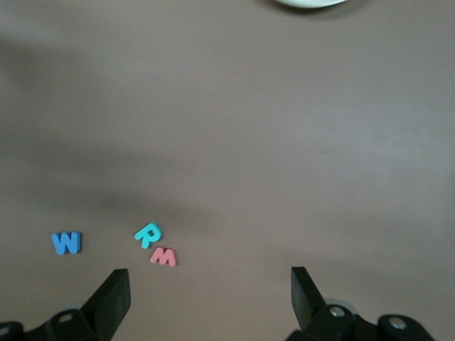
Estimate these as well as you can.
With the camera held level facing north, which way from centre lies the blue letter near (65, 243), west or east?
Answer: west
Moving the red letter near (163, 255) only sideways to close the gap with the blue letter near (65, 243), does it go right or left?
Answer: left
